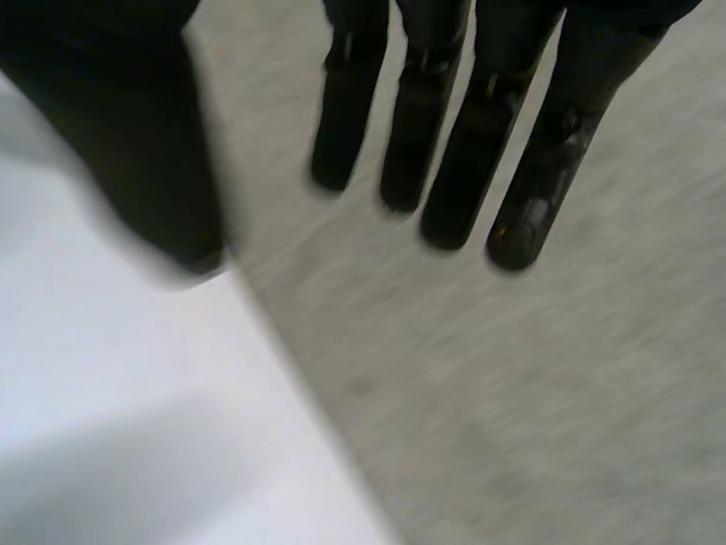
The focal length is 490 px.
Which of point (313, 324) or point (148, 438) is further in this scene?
point (313, 324)

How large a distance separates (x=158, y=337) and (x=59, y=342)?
107 millimetres

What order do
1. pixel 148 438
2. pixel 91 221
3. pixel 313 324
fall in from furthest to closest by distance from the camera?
pixel 313 324 → pixel 91 221 → pixel 148 438

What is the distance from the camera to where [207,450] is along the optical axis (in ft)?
1.42

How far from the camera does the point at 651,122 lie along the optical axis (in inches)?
20.60

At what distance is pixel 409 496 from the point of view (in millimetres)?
591

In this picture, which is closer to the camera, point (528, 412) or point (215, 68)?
point (528, 412)

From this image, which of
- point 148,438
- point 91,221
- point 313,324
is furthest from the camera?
point 313,324

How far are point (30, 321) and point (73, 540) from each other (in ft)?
0.54

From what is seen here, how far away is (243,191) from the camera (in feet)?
2.25

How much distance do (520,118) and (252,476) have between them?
18.98 inches

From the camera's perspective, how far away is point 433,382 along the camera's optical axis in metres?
0.59

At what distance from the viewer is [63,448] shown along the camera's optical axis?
32.2cm

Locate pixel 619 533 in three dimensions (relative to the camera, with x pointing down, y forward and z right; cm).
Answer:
(27.8, 51.6, 27.3)

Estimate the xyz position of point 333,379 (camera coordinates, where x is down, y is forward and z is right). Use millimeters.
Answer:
(138, 630, -38)

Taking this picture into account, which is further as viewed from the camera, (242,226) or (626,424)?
(242,226)

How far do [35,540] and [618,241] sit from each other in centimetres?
56.4

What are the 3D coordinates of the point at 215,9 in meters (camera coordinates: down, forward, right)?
(-0.392, 0.716, -0.220)

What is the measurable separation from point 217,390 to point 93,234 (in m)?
0.20

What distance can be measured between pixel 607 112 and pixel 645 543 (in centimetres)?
46.3

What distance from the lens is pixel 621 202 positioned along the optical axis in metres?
0.53

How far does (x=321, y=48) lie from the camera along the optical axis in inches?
25.82

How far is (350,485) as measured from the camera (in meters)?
0.60
